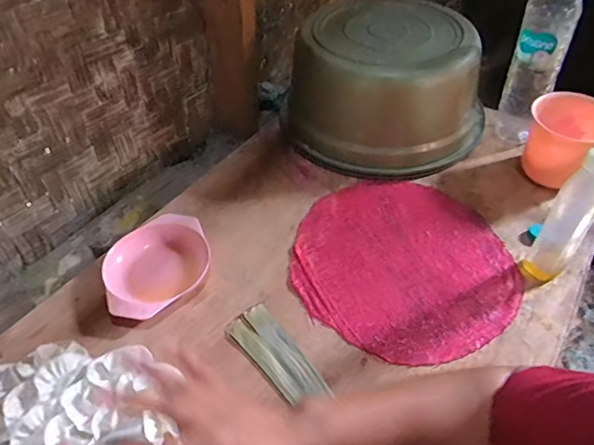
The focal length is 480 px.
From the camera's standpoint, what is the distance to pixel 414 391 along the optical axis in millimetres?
439

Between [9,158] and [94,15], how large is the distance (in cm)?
25.5

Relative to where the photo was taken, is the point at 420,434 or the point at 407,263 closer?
the point at 420,434

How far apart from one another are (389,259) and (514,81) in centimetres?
42.3

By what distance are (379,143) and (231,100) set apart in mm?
346

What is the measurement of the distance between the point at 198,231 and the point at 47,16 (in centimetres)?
37.2

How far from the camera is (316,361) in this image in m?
0.63

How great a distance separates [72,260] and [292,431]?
0.61 metres

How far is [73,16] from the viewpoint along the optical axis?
2.446 feet

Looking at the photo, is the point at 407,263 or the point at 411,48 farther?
the point at 411,48

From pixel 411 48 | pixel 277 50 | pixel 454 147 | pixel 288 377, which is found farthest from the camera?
pixel 277 50

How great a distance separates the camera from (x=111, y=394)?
584 millimetres

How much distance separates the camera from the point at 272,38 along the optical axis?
1152 millimetres

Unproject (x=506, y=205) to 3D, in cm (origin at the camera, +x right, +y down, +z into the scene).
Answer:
(35.9, -2.8, 79.7)

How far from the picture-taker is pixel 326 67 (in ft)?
2.69

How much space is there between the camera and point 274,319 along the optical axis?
67.3cm

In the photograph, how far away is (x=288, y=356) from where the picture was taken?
2.074 feet

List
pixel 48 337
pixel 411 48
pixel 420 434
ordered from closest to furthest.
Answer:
pixel 420 434, pixel 48 337, pixel 411 48

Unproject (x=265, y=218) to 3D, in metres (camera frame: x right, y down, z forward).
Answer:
(-0.052, -0.006, 0.814)

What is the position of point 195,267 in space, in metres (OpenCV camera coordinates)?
(-0.151, 0.067, 0.731)

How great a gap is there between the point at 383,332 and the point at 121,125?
605 mm

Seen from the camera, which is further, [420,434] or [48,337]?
[48,337]

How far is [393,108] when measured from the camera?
825mm
